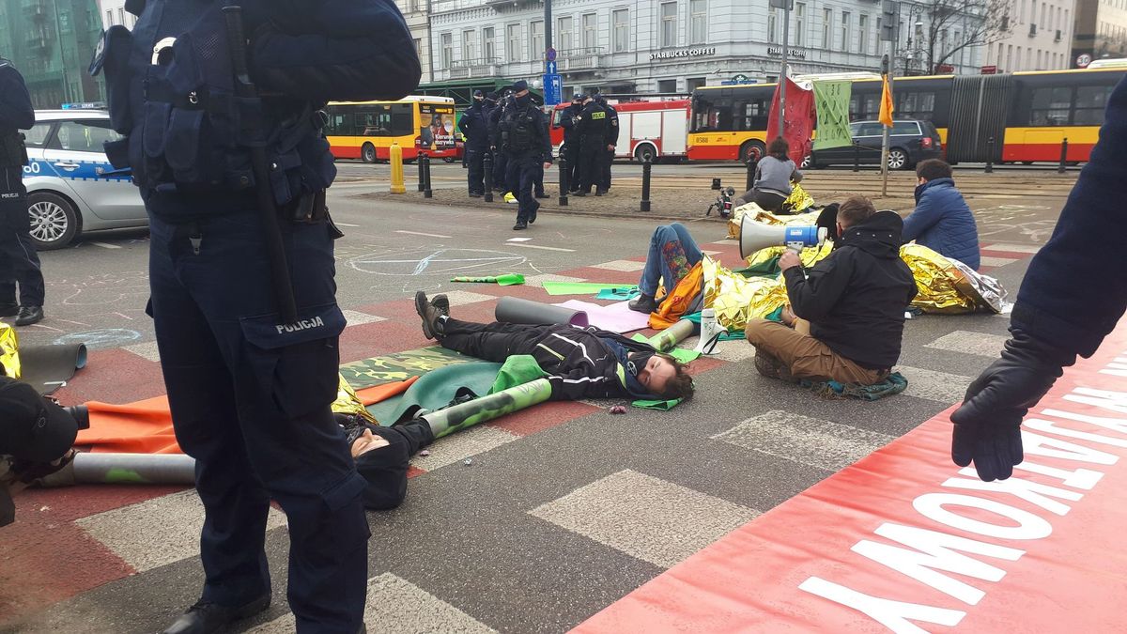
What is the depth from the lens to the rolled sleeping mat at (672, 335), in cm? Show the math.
Edge pixels: (654, 347), (693, 322)
Real span across the line of sight ≈ 32.2 cm
Span in the image = √((693 - 654)² + (347 - 322)²) = 46 px
Focal length ≈ 830 px
Distance = focal length · real span / span in the image = 830 · 32.2 / 46 = 581.0 cm
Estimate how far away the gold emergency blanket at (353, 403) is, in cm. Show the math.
Edge pixels: (340, 373), (376, 424)
Real span across the line of sight ≈ 27.7 cm
Span in the image = √((376 - 340)² + (424 - 373)²) = 62 px
Distance = focal length · real span / span in the image = 830 · 27.7 / 62 = 370.8 cm
